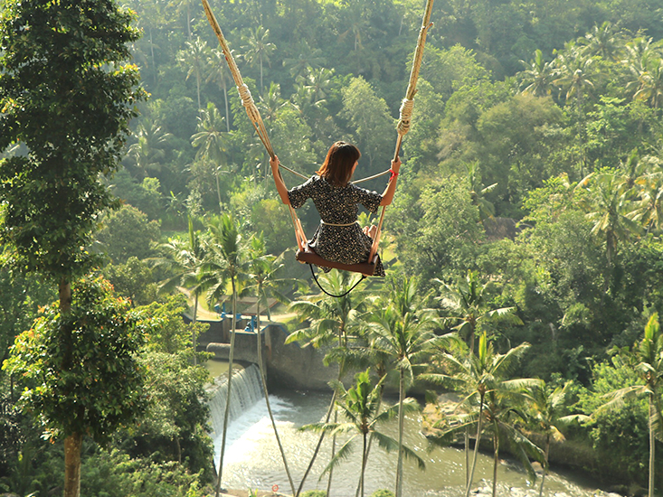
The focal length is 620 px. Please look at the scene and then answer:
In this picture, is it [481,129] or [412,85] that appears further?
[481,129]

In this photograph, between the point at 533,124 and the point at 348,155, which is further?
the point at 533,124

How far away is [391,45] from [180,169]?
90.3ft

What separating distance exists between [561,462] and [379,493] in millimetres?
11254

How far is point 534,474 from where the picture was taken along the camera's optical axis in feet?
76.6

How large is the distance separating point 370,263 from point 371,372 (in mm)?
33960

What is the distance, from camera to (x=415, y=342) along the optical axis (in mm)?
21259

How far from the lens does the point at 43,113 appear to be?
11.8 metres

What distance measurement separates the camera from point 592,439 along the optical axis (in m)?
30.0

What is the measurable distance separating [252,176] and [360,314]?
3191 centimetres

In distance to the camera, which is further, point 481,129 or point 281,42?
point 281,42

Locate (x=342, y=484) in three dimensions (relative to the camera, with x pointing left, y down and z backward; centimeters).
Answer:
(-49, 1076, -2825)

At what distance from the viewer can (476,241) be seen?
131 feet

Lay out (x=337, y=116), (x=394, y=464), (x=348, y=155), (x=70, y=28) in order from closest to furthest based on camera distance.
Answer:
(x=348, y=155) < (x=70, y=28) < (x=394, y=464) < (x=337, y=116)

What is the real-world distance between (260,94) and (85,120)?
176 feet

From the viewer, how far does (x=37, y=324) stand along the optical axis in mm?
12677

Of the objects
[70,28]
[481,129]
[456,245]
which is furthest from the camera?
[481,129]

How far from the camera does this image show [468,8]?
7172cm

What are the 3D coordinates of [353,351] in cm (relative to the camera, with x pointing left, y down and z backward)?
(-79, 378, -2264)

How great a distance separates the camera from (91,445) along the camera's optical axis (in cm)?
1997

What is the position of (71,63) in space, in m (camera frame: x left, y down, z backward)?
(4.93, -3.50, -11.78)

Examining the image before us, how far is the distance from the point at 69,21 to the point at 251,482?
22444 millimetres

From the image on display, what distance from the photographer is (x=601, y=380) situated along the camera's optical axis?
30127 mm
